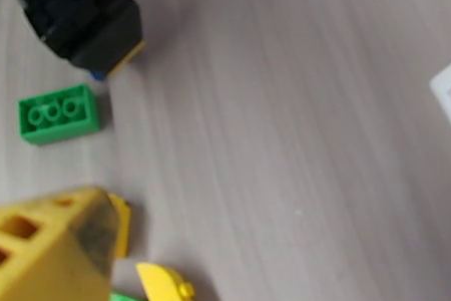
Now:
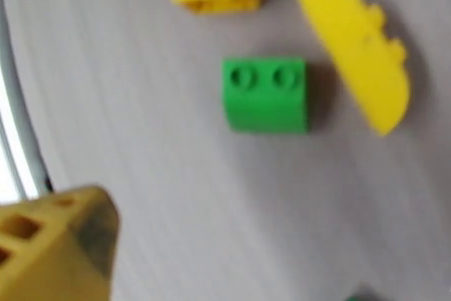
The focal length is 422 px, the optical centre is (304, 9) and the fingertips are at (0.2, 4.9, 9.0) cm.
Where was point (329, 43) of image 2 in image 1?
[150, 299]
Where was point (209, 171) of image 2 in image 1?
out of view
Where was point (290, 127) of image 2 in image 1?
out of view
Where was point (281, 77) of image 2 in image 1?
out of view
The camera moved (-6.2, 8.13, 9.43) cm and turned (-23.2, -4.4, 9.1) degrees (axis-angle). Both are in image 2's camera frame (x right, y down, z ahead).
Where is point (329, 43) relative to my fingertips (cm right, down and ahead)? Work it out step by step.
Same point in image 1: (150, 299)
Lens distortion: too large to triangulate
Estimated depth ≈ 15.4 cm
Right of the camera = (x - centre x) × depth / focal length = (329 - 304) × 15.4 / 422 = 0.9 cm
Down from the camera = (y - centre y) × depth / focal length = (43 - 9) × 15.4 / 422 = 1.2 cm
From the fingertips = (right, down, depth) - fingertips = (0.9, 1.2, 15.4) - (0.2, 4.9, 9.0) = (0.7, -3.7, 6.4) cm
Is that point where the fingertips would close? no
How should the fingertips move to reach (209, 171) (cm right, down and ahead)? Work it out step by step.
Same point in image 1: out of view, so can't triangulate
Estimated depth ≈ 17.8 cm
Right of the camera ≈ -4.3 cm
Down from the camera ≈ 7.3 cm
From the fingertips = (right, down, depth) - fingertips = (-4.3, 7.3, 17.8) - (0.2, 4.9, 9.0) = (-4.5, 2.4, 8.8) cm
Is that point where the fingertips would close? no
